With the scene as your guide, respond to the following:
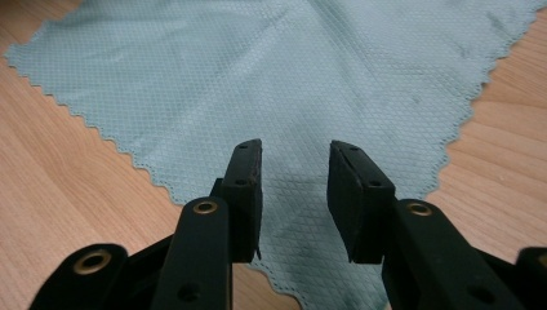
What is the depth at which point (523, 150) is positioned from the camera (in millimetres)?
123

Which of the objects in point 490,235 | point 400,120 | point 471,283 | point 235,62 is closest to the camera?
point 471,283

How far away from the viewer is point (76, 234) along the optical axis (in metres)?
0.12

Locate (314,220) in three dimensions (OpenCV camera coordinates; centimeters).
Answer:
(1.6, 2.6, 11.2)

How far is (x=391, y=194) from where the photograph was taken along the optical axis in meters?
0.07

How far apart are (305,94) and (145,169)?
86 mm

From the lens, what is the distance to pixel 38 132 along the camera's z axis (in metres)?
0.14

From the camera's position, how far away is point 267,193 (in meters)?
0.12

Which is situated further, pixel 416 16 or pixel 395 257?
pixel 416 16

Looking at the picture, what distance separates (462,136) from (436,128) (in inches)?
0.45

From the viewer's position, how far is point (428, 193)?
116 millimetres

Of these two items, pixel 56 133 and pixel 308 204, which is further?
pixel 56 133

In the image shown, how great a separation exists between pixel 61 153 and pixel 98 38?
0.281 feet

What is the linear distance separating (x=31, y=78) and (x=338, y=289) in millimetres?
200

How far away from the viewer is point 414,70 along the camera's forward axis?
150 mm

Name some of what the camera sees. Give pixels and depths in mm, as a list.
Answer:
- cloth (258, 71): 154 mm

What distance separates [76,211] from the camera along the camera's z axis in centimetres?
12.0

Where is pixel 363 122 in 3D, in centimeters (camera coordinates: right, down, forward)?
(4.3, -1.6, 13.5)
